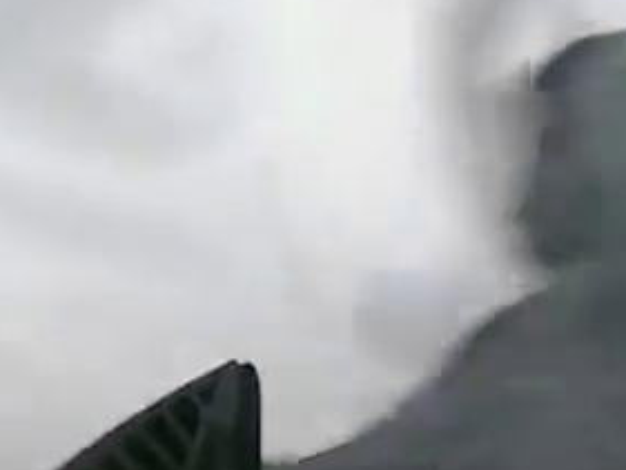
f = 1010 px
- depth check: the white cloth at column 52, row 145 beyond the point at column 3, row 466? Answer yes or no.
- no
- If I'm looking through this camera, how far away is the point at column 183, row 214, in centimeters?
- 16.8 cm
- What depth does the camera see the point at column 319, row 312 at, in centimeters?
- 17.2 cm
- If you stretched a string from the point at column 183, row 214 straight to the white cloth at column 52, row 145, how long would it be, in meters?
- 0.024 m
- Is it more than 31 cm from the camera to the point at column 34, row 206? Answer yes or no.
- no
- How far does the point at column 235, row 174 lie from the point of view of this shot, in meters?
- 0.163 m
